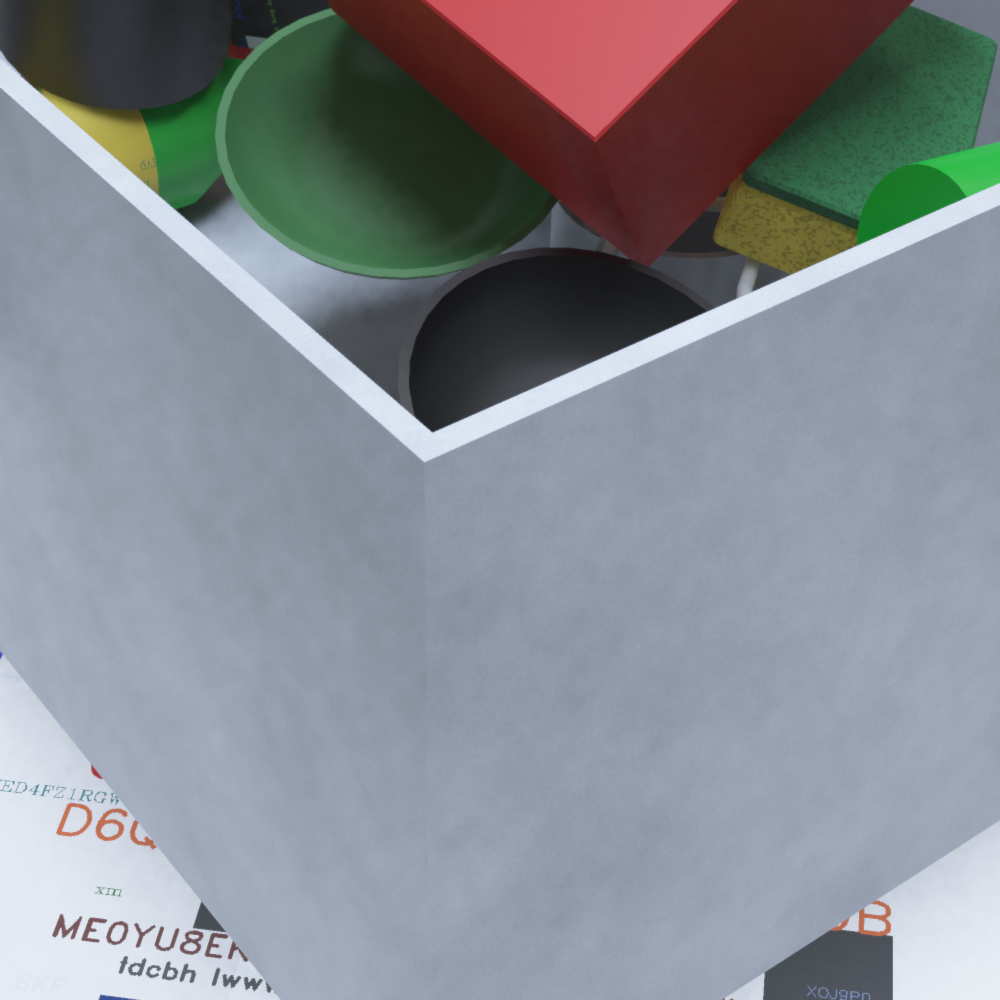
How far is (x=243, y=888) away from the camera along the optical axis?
527 mm

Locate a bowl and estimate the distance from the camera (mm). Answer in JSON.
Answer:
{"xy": [365, 160], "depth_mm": 677}

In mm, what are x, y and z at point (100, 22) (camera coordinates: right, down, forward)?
(-138, -165, 727)

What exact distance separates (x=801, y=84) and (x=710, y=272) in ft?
0.25

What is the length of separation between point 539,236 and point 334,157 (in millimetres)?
149

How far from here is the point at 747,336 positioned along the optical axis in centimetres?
39.3

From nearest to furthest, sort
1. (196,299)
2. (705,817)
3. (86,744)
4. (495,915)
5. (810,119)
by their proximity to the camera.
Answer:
(196,299)
(495,915)
(705,817)
(86,744)
(810,119)

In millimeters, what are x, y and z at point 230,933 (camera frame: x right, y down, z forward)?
(-71, 114, 551)

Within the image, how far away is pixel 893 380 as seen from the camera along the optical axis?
1.417 feet

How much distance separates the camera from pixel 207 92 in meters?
0.79

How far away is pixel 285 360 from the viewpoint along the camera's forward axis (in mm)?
386

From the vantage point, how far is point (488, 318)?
60.8cm

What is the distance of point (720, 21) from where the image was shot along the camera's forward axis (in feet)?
1.81

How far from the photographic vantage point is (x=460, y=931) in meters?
0.44

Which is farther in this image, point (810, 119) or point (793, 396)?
point (810, 119)

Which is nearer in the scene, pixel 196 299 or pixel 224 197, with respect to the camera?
pixel 196 299

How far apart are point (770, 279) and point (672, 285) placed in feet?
0.26

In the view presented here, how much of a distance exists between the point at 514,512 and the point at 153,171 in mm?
435
